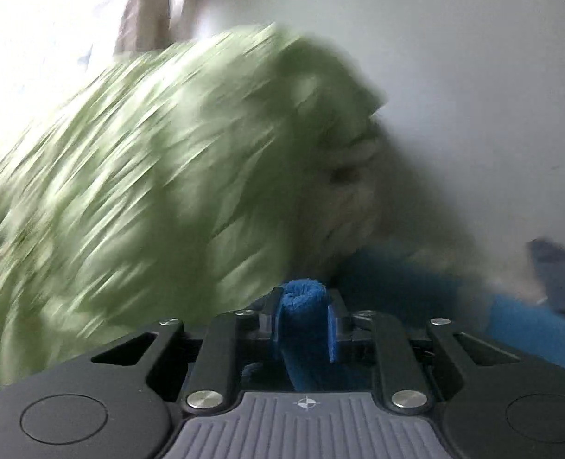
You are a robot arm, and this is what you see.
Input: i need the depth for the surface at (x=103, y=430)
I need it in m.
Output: 0.049
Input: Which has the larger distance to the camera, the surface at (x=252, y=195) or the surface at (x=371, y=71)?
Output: surface at (x=371, y=71)
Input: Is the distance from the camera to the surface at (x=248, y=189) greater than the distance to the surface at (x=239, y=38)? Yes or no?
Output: No.
